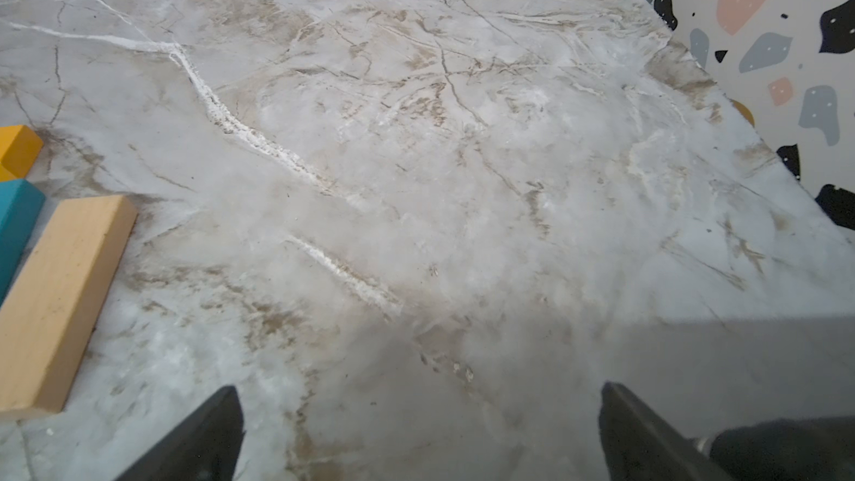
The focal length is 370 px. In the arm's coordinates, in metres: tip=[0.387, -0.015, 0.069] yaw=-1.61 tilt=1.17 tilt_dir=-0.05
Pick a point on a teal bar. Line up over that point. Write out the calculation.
Teal bar: pixel (7, 203)
Going straight down, the gripper lands at: (421, 443)
Offset right in the image ≈ -0.200 m
Offset up in the image ≈ 0.086 m
Image right, in the arm's axes = (cos(yaw), sin(yaw)) = (cos(-1.61), sin(-1.61)) = (-0.039, -0.999)
Image up, in the arm's axes = (-sin(yaw), cos(yaw)) = (0.999, -0.039)
Move = offset right * image right + offset up * image up = -0.200 * (-0.039, -0.999) + 0.086 * (0.999, -0.039) = (0.094, 0.196) m
Target = tip + move = (0.387, -0.015) + (0.094, 0.196) = (0.481, 0.181) m
Length of the move = sqrt(0.094^2 + 0.196^2) = 0.217 m
Lined up already (within 0.02 m)? 0.217 >= 0.02, so no
